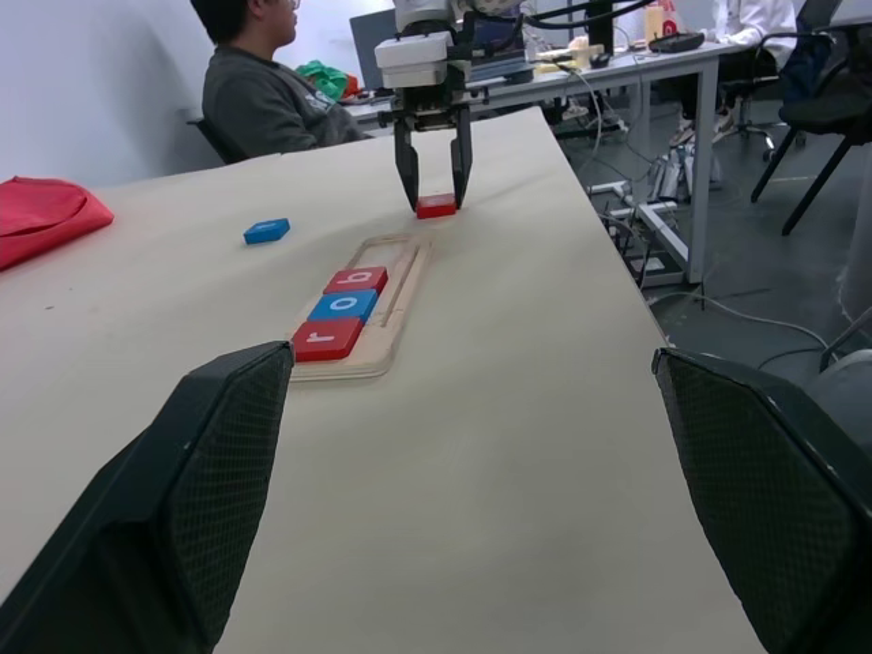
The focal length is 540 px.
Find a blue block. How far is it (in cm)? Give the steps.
Location: (356, 303)
Edge pixels: (316, 306), (375, 306)
Apparent span = 375 - 316 = 59 px
True span ~ 2.9 cm
Distance = focal length * true span / apparent span = 540 * 2.9 / 59 = 26.5 cm
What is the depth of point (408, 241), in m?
0.338
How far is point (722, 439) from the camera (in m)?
0.077
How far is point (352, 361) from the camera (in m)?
0.217
